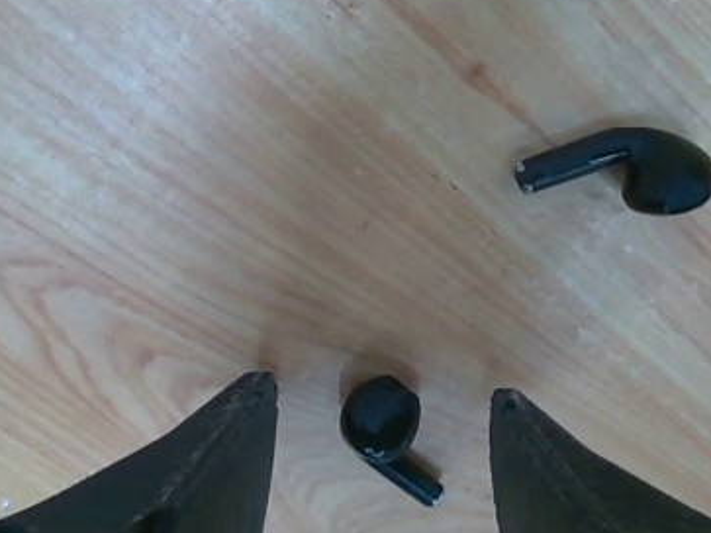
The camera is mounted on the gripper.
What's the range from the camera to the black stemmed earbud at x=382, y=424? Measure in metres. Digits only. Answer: 0.148
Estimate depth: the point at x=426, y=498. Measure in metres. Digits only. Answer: 0.158
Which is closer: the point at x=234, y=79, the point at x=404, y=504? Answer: point at x=234, y=79
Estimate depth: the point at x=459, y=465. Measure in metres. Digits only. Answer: 0.160
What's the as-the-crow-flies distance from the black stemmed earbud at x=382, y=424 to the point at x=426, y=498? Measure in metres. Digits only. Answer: 0.022
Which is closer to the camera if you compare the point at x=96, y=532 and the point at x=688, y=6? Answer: point at x=96, y=532
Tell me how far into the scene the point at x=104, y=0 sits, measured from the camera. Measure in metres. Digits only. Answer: 0.126
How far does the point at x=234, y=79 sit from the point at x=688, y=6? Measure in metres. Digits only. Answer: 0.076
